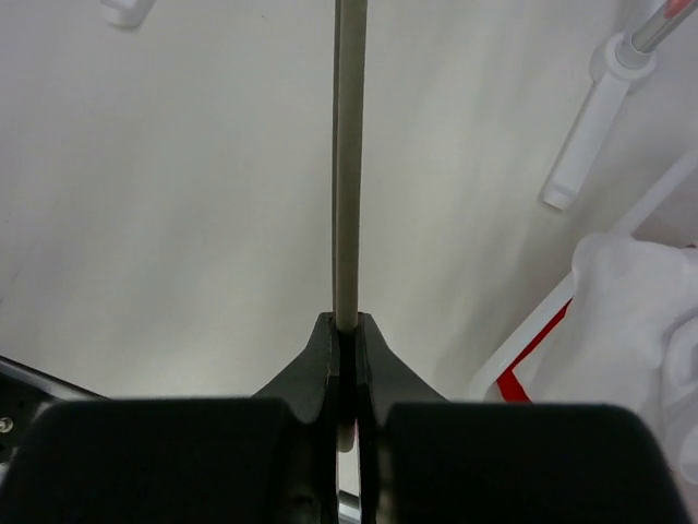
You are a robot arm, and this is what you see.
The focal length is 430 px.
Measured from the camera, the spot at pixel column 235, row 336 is 41.6 cm away.
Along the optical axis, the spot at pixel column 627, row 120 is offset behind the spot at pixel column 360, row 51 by 35.9 cm.
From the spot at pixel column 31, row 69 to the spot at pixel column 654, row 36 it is 63.1 cm.
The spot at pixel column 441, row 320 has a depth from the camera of 42.3 cm.
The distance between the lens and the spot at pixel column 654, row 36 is 40.0 cm.
